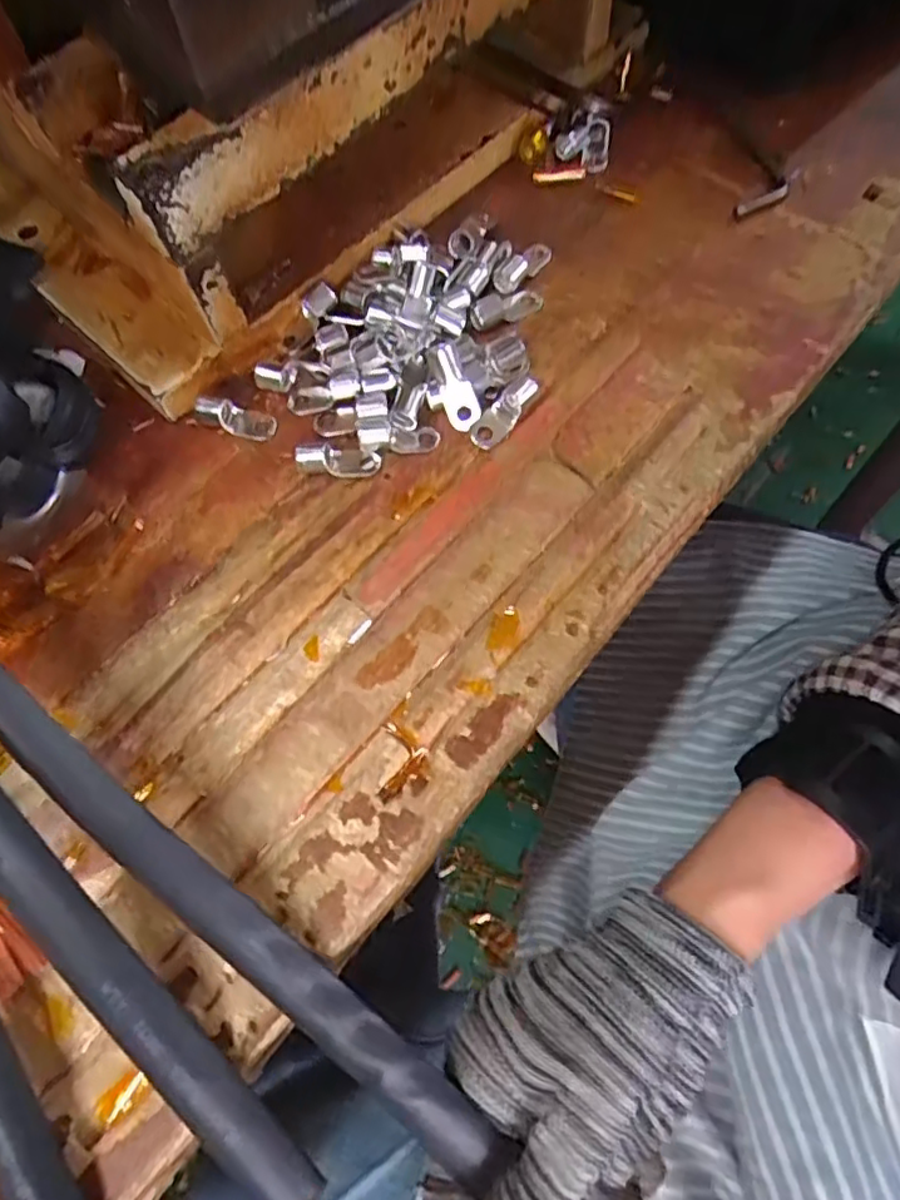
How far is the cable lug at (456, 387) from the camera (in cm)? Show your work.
Endpoints: (438, 349), (471, 428)
Physical size ≈ 3.4 cm
Size in the image = sqrt((471 - 438)^2 + (428 - 349)^2) = 86 px
Focal length ≈ 710 px
Depth = focal length * physical size / size in the image = 710 * 3.4 / 86 = 28.1 cm
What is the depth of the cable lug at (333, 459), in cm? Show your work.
Endpoints: (294, 453), (381, 467)
Physical size ≈ 3.4 cm
Size in the image = sqrt((381 - 294)^2 + (467 - 453)^2) = 88 px
Depth = focal length * physical size / size in the image = 710 * 3.4 / 88 = 27.4 cm
